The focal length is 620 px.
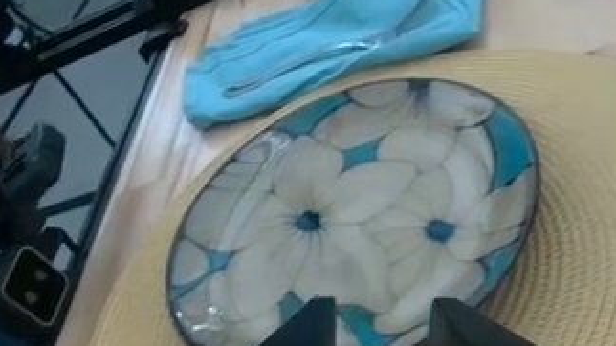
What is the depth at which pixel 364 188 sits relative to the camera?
36.7 cm

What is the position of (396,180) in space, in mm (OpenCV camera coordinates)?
(52, 5, 359)

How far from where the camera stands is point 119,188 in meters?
0.519

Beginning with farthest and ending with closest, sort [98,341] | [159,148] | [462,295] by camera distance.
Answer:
[159,148]
[98,341]
[462,295]

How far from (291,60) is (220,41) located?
15.2 centimetres

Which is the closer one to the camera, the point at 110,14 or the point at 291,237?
the point at 291,237

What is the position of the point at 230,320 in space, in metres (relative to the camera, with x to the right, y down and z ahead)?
(-0.041, 0.079, 0.327)

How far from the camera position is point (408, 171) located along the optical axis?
0.361 metres

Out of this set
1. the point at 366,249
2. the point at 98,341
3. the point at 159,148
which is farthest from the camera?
the point at 159,148

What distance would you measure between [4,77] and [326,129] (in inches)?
22.89

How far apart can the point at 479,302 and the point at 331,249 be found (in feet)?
0.340

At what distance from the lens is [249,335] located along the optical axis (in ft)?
1.029

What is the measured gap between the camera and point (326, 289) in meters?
0.322

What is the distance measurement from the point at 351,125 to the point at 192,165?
0.149 metres

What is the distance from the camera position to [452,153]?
13.83 inches

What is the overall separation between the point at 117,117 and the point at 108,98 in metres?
0.060

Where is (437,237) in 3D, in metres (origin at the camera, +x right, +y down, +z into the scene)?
(0.066, 0.034, 0.313)

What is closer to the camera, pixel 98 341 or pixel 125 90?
pixel 98 341

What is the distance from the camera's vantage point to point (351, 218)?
1.160 ft

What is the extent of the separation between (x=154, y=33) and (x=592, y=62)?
0.503 m

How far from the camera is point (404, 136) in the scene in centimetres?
38.2

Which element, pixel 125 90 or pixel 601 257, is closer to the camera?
pixel 601 257

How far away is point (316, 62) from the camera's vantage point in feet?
1.644
